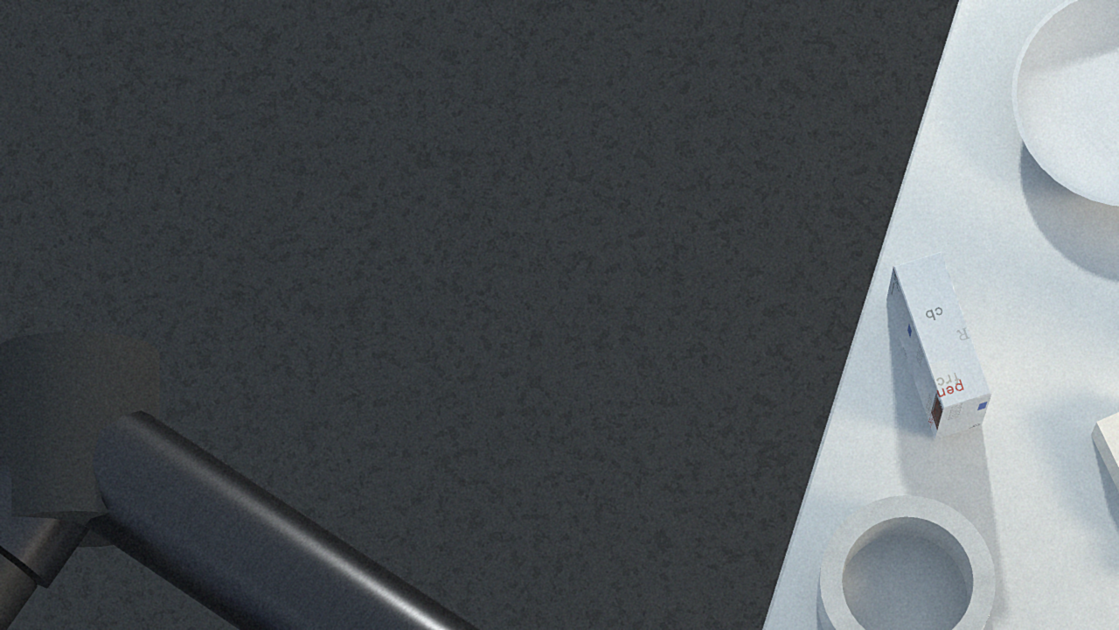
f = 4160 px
From the camera, how far is the surface at [942, 23]? No need to be exact.
3.5 m

From the camera, how far is the surface at [413, 618]? No need to be exact.
2.0 m

From the camera, how far is the surface at [1069, 54]? No need to be exact.
2.5 m

From the camera, how far is the surface at [972, 374]? No need to be exact.
2.4 m

From the camera, how far is the surface at [923, 323]? No need to be exact.
2.4 m

From the camera, how far is the surface at [823, 539]? No need to be exact.
2.5 m

